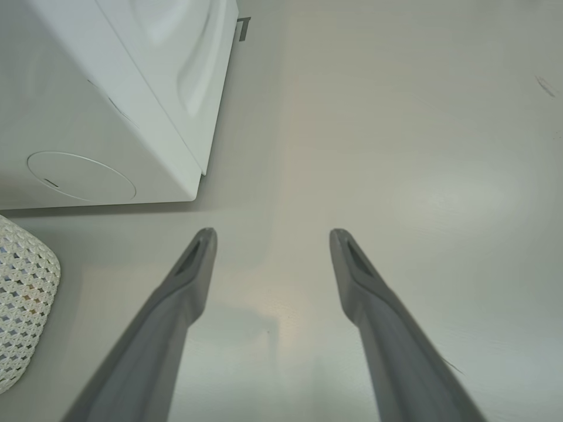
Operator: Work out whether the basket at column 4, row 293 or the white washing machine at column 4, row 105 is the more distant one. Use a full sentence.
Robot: Between the basket at column 4, row 293 and the white washing machine at column 4, row 105, the greater distance from the camera belongs to the basket.
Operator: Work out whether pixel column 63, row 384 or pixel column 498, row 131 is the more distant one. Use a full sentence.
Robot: Between pixel column 63, row 384 and pixel column 498, row 131, the greater distance from the camera belongs to pixel column 498, row 131.
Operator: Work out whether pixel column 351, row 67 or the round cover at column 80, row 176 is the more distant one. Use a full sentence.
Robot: Between pixel column 351, row 67 and the round cover at column 80, row 176, the greater distance from the camera belongs to pixel column 351, row 67.
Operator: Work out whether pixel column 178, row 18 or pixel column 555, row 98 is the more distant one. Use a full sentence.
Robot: Between pixel column 178, row 18 and pixel column 555, row 98, the greater distance from the camera belongs to pixel column 555, row 98.
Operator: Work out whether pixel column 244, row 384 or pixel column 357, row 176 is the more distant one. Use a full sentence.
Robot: Between pixel column 244, row 384 and pixel column 357, row 176, the greater distance from the camera belongs to pixel column 357, row 176.
